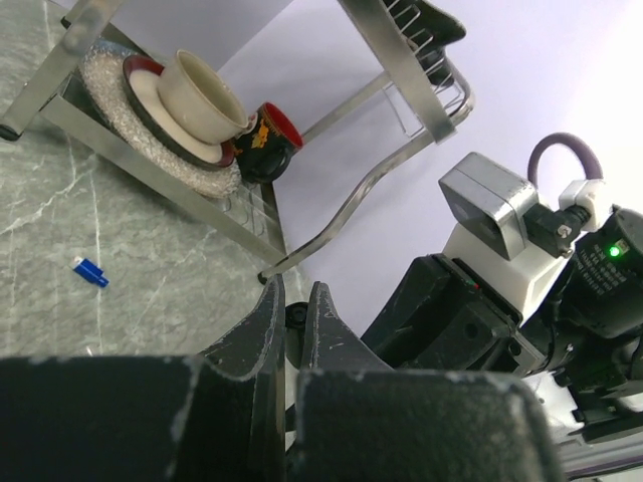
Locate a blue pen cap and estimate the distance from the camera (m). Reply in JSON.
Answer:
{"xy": [90, 272], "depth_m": 0.389}

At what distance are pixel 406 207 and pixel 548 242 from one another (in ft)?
1.934

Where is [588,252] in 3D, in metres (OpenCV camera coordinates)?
(0.149, 0.005, 0.216)

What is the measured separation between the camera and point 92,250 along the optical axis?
16.42 inches

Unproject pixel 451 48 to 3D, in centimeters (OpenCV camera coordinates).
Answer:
(23.4, -34.7, 69.4)

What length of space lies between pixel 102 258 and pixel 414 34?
41.5cm

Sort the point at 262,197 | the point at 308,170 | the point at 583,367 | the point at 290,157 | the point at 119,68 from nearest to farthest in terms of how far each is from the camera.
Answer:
the point at 583,367
the point at 119,68
the point at 290,157
the point at 262,197
the point at 308,170

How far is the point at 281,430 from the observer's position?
0.070m

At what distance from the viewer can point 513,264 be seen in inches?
7.40

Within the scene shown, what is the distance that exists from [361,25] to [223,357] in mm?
396

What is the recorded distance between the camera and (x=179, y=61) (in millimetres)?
543

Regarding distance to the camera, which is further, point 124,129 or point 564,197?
point 124,129

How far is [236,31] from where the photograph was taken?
2.672 ft

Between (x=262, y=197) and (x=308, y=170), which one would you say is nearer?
(x=262, y=197)

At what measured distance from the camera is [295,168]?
832 millimetres

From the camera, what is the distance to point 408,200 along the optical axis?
2.463ft

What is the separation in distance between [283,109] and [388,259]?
38.3cm

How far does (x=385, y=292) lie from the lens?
0.786 metres
